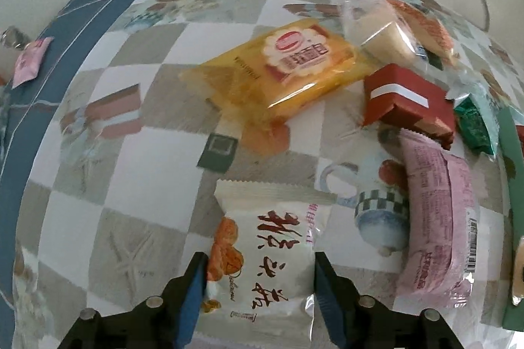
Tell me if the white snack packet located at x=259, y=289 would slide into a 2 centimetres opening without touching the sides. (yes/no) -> No
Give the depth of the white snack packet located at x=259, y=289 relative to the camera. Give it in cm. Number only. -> 10.3
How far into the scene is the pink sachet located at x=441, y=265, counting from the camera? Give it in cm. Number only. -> 8.8
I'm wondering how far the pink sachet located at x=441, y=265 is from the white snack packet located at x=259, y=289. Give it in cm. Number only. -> 9.4
